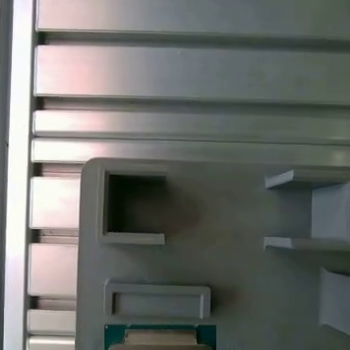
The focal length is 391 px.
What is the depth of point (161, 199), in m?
0.227
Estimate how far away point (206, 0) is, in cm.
23.3
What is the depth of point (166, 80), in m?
0.233
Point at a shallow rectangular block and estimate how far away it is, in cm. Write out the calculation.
Position in the image: (158, 300)
Endpoints: (104, 298), (209, 303)
Span in pixels = sqrt((209 - 104)^2 + (303 - 298)^2) = 105 px
Physical span: about 5.7 cm
Depth = focal length * physical span / span in pixels = 391 * 5.7 / 105 = 21.2 cm
